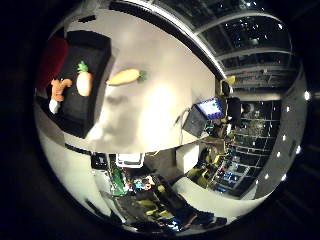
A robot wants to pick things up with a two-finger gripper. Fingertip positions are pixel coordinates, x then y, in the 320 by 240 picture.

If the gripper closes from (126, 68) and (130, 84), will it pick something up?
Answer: Yes

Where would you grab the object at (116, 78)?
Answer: [[126, 68], [129, 84]]

